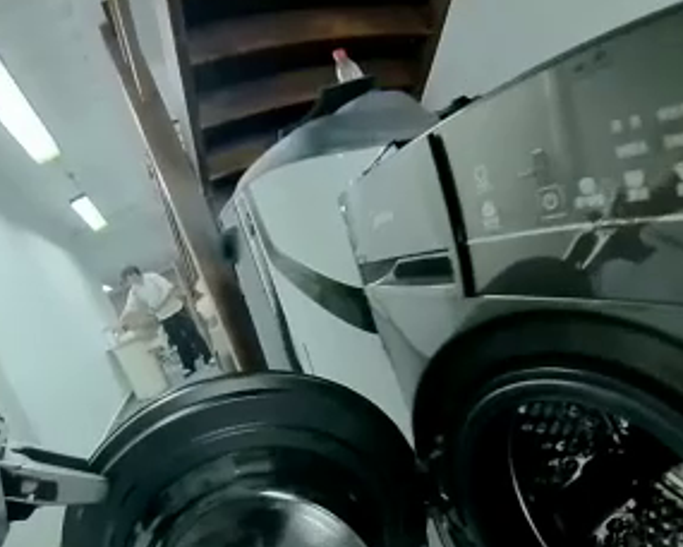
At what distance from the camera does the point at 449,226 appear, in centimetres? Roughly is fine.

32

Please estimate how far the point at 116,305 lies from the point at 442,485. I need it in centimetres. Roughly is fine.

527

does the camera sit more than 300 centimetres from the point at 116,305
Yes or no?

yes

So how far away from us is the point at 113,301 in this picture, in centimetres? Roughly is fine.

456

